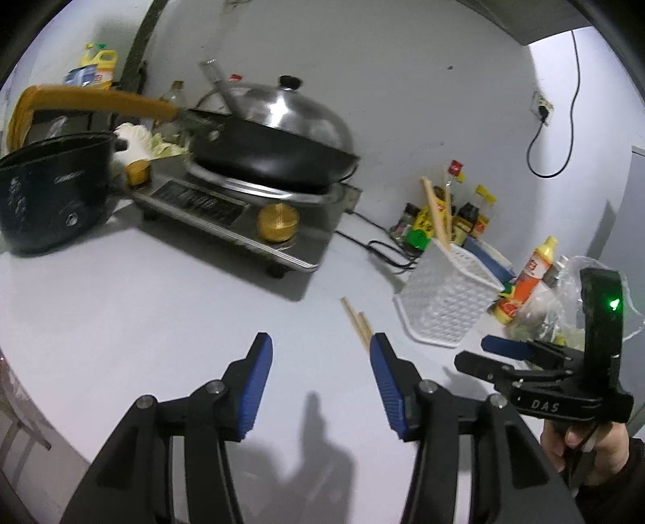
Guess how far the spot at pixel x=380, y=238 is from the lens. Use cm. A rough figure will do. I'd estimate 60 centimeters.
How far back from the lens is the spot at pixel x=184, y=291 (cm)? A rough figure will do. Around 24 centimeters.
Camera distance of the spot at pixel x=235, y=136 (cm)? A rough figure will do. Estimated at 25 centimeters.
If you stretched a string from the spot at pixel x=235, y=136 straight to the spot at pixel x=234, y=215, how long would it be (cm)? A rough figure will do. ~10 centimeters
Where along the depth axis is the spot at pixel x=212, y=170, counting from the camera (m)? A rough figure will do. Approximately 0.30 meters.
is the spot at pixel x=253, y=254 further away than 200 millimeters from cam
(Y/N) Y
